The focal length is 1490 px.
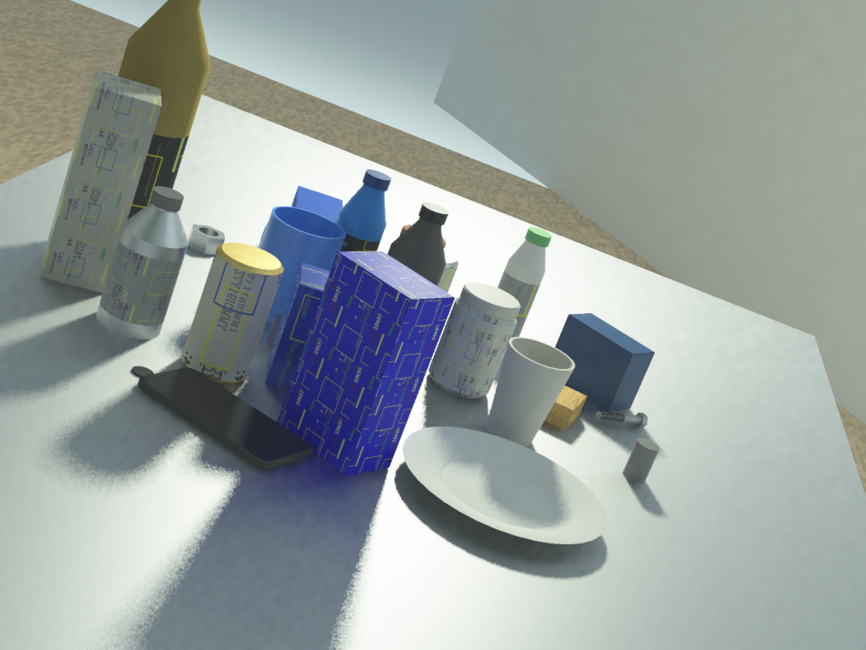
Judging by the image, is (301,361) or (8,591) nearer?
(8,591)

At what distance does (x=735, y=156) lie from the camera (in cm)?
520.6

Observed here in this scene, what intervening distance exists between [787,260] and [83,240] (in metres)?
3.781

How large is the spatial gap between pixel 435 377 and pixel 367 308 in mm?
315

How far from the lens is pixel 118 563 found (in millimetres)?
1076

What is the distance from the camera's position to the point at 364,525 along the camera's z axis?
49.63 inches

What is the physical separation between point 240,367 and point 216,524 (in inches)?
10.67

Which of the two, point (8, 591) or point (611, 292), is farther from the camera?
point (611, 292)

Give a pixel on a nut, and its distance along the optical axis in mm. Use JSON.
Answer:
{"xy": [205, 239], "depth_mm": 1727}

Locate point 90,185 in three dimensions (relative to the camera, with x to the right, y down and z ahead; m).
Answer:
(-0.338, -0.137, 1.472)

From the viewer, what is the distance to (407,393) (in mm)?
1341

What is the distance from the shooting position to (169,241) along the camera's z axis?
55.82 inches

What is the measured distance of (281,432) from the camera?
135.0 centimetres

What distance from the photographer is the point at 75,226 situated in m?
1.486

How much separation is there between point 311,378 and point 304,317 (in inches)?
3.84

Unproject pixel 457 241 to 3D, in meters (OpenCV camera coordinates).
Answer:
(0.035, -0.120, 2.154)

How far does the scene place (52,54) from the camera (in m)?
5.236

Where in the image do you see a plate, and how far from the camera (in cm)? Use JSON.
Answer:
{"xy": [504, 485], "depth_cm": 142.6}

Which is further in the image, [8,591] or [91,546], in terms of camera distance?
[91,546]
